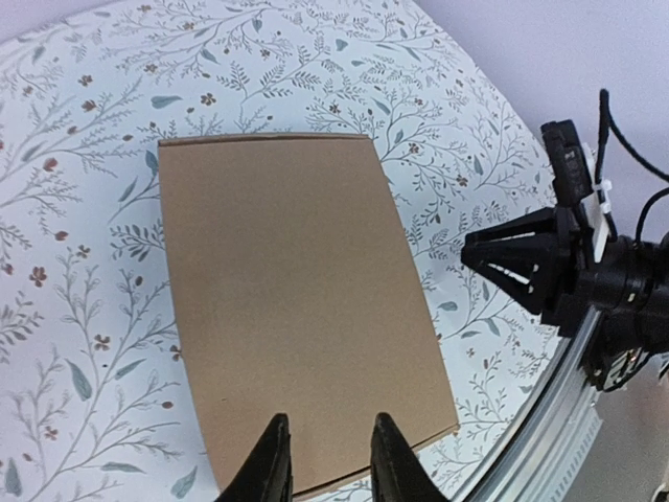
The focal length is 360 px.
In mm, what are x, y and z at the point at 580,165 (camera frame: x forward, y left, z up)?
(182, -156, 50)

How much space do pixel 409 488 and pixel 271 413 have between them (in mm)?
161

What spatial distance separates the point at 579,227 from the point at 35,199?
0.436 m

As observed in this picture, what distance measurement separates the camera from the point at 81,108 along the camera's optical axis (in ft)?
0.913

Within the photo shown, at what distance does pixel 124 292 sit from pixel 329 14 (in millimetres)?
470

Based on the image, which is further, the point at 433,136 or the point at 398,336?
the point at 433,136

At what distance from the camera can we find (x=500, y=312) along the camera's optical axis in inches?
14.78

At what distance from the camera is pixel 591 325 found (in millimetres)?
438

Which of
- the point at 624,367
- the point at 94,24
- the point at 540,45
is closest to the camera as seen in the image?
the point at 94,24

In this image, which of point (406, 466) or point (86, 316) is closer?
point (406, 466)

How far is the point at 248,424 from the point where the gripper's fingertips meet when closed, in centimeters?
12.4

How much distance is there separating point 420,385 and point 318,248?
12.5cm

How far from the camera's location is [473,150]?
1.506 ft

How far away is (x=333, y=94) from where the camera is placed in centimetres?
39.7

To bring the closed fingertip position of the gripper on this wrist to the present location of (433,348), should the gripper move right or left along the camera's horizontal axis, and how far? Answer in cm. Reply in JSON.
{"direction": "right", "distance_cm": 7.7}

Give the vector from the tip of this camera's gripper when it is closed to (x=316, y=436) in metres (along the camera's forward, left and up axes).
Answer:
(0.111, 0.010, -0.068)

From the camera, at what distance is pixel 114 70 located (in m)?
0.305

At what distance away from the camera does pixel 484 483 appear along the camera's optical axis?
0.971 ft

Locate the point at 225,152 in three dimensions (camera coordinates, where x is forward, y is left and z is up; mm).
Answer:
(250, 78, 70)

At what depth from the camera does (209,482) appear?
21.9cm

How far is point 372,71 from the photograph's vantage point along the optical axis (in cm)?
44.0

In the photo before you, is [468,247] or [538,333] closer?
[468,247]

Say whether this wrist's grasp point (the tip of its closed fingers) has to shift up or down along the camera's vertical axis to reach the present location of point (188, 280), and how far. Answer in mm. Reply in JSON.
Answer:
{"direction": "up", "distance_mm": 31}

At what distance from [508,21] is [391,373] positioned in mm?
658

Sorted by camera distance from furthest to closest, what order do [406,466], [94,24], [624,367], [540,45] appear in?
[540,45], [624,367], [94,24], [406,466]

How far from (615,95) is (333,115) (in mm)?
503

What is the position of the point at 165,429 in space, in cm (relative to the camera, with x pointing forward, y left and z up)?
(22.3, 12.3, -13.6)
